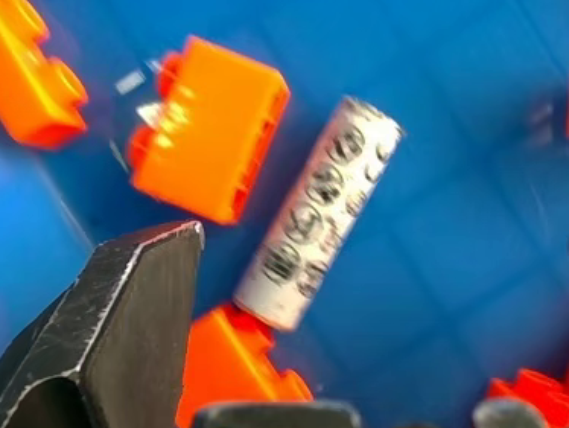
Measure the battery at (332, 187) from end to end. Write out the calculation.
Actual size ≈ 5.2 cm
Edge pixels: (260, 318), (376, 110)
Size in the image = √((376 - 260)² + (318 - 110)²) = 238 px
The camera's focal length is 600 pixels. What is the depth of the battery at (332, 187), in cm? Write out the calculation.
Depth = focal length · actual size / size in the image = 600 · 5.2 / 238 = 13.1 cm
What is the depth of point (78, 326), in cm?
6.6
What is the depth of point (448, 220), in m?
0.144
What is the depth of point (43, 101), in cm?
12.2
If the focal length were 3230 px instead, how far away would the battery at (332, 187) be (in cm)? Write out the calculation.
Depth = focal length · actual size / size in the image = 3230 · 5.2 / 238 = 70.6 cm
